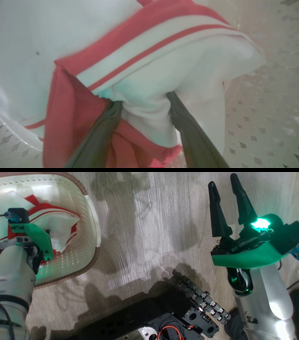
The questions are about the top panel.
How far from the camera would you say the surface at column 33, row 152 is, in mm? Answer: 126 mm
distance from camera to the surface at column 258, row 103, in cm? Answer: 18.6 cm
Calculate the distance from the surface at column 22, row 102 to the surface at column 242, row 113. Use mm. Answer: 294 mm
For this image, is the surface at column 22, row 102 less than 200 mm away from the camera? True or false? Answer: true
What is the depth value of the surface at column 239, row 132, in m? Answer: 0.204 m
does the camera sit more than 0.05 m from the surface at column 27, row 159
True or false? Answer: true
